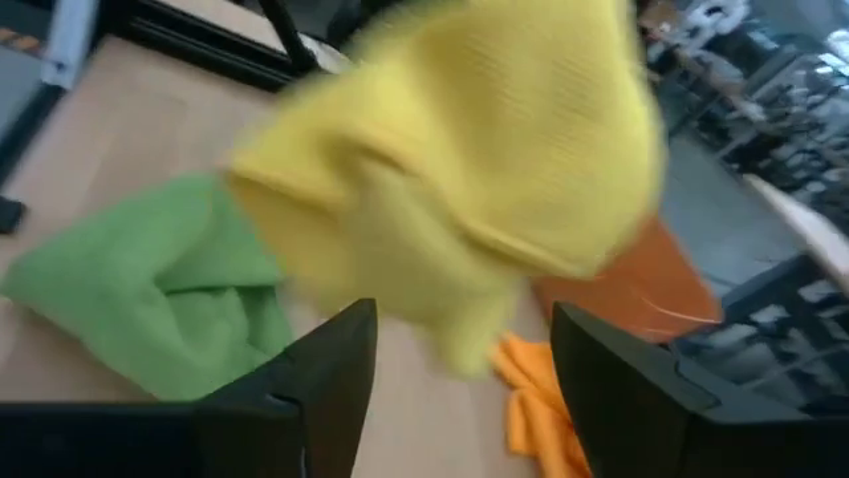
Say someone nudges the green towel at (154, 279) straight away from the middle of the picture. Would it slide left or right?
Left.
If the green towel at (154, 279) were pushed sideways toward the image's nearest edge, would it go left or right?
Left.
